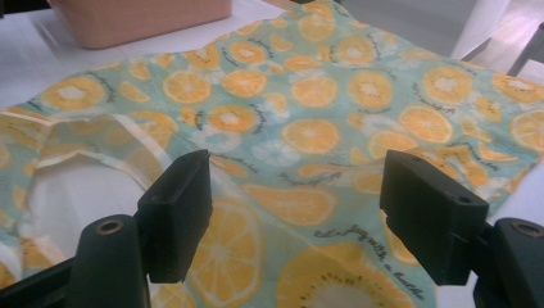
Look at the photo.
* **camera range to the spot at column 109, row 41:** 37.9 centimeters.
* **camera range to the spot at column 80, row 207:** 19.5 centimeters.
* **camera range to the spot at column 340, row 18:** 38.2 centimeters.
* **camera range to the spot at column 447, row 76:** 30.0 centimeters.
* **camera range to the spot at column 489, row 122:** 27.7 centimeters.
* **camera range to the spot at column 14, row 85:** 31.0 centimeters.
